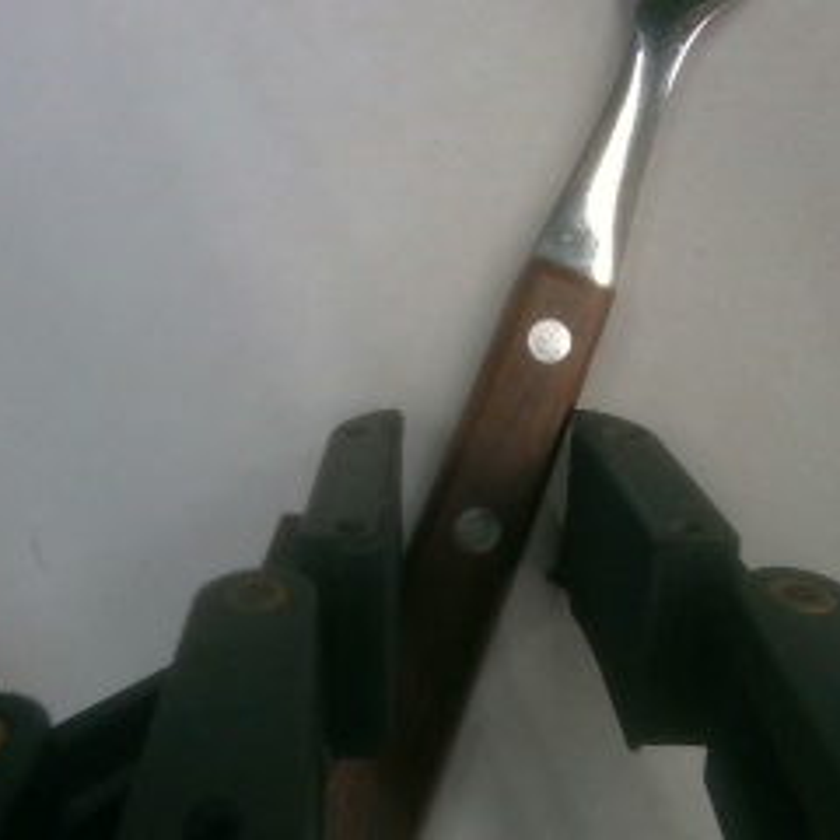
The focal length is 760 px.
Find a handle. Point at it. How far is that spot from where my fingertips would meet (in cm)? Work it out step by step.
Where the fingertips would meet: at (478, 478), depth ≈ 11.2 cm
Handle: at (474, 526), depth ≈ 9.0 cm
Ahead = object depth - fingertip depth = 9.0 - 11.2 = -2.2 cm
Right of the fingertips ≈ -0.2 cm
Down from the fingertips ≈ 0.4 cm
Distance = √(ahead² + right² + down²) = √((-2.2)² + (-0.2)² + 0.4²) = 2.2 cm
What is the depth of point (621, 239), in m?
0.111
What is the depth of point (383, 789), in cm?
9.0
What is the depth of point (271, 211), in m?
0.112
